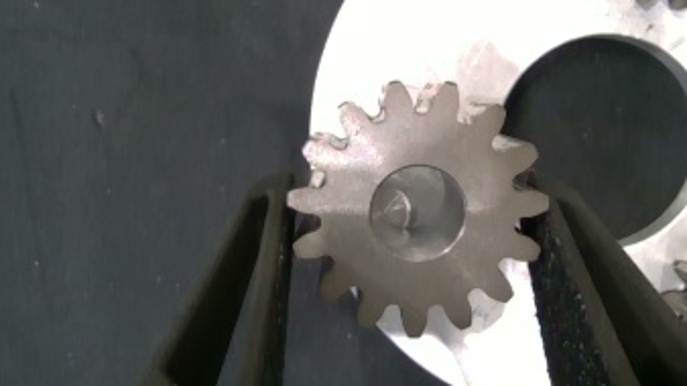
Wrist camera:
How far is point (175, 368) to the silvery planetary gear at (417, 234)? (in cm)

That's roughly 4.8 cm.

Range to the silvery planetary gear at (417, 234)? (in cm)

It's 11.1 cm away.

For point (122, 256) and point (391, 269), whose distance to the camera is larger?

Point (122, 256) is deeper.

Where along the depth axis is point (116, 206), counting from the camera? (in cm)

It's 16.7 cm away.

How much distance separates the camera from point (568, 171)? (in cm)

That's 16.3 cm.

